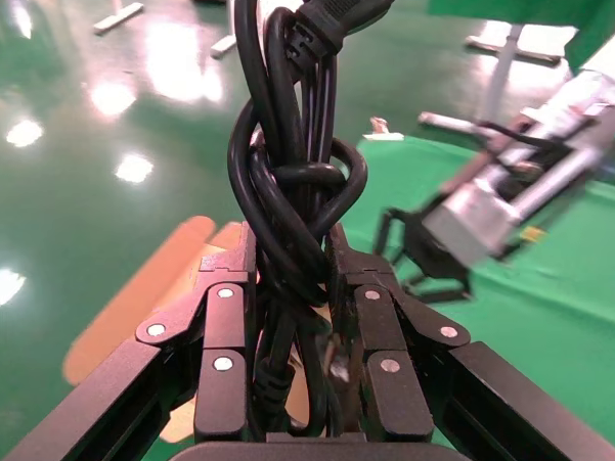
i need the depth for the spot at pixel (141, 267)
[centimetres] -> 65.3
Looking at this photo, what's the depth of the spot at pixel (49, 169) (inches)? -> 32.7
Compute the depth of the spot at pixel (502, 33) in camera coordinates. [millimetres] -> 2858
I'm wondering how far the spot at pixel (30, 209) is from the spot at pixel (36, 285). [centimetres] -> 19.1
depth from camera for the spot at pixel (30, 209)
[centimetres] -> 73.9
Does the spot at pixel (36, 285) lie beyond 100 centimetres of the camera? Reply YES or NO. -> NO.
